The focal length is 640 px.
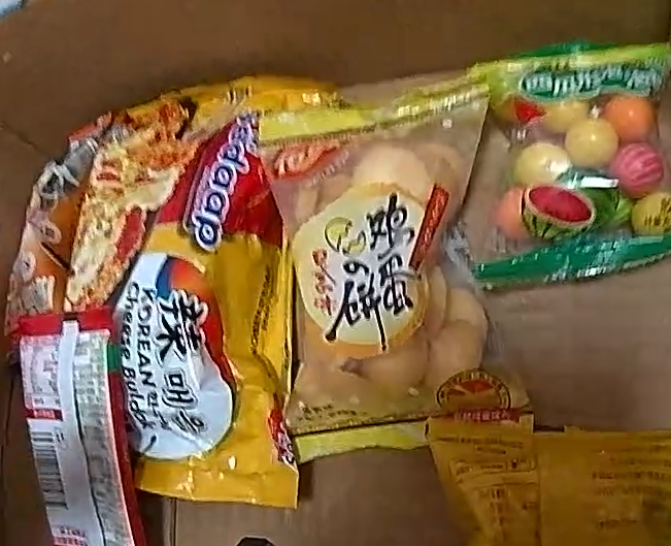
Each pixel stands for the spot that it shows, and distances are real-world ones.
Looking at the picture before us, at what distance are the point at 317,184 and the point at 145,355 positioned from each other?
0.080 m

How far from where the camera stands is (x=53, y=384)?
0.220 metres

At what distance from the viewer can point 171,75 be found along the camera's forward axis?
0.249 metres

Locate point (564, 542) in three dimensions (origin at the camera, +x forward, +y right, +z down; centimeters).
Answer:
(14.6, 5.7, 7.0)

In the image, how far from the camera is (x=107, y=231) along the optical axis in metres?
0.234

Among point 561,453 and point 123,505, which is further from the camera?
point 123,505

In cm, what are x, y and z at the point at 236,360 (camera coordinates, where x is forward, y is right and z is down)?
(21.0, -3.4, 2.8)

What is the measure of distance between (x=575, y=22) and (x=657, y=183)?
0.069 m

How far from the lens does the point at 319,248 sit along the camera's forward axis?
19.4cm

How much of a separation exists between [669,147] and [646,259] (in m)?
0.039

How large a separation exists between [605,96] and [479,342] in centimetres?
8.3

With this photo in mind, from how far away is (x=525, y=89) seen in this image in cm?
18.3

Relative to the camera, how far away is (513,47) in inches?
8.37

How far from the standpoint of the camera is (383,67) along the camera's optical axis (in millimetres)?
233

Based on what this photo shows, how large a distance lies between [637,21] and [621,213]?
0.247ft

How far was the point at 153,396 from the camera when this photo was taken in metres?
0.211

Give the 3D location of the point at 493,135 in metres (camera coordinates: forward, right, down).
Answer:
(0.189, 0.047, -0.043)

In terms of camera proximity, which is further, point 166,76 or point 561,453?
point 166,76

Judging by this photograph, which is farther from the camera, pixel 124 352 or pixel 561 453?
pixel 124 352

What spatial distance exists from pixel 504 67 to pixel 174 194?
12.0 centimetres

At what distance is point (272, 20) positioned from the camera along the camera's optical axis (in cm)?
21.8
